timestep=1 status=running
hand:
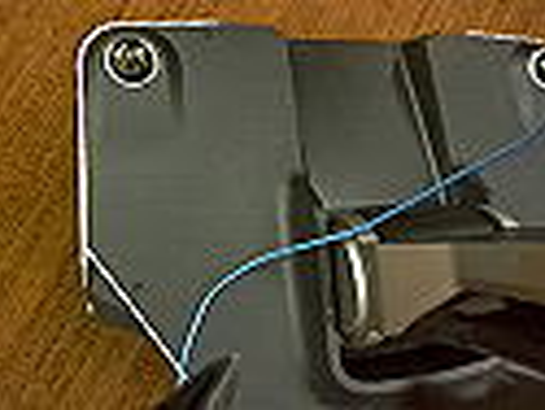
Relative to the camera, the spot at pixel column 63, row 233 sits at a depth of 667 mm.
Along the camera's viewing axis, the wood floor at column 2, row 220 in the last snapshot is 652 mm out.
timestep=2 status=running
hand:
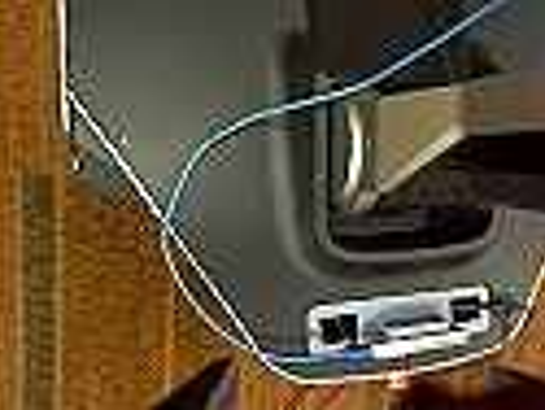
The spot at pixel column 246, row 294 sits 387 mm from the camera.
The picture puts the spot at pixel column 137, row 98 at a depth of 367 mm.
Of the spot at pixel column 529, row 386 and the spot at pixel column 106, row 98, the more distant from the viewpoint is the spot at pixel column 106, row 98.
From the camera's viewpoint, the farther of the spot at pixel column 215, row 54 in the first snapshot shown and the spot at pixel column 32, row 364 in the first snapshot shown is the spot at pixel column 32, row 364 in the first snapshot shown.
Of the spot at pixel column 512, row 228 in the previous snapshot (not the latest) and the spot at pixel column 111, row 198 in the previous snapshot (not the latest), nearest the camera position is the spot at pixel column 512, row 228 in the previous snapshot (not the latest).
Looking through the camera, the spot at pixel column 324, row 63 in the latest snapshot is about 444 mm away.
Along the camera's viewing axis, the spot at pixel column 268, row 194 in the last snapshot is 387 mm out.
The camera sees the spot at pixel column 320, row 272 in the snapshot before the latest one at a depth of 386 mm.
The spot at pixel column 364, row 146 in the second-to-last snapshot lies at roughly 497 mm from the camera.
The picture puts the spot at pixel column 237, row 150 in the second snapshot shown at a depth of 377 mm.
